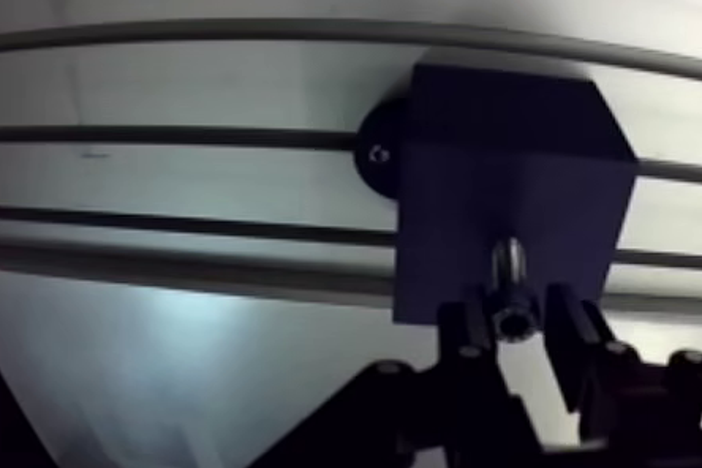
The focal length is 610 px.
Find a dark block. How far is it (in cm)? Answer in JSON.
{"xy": [517, 157], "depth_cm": 18.0}
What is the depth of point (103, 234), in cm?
29.5
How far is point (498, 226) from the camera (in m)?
0.195
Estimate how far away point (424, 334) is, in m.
0.310
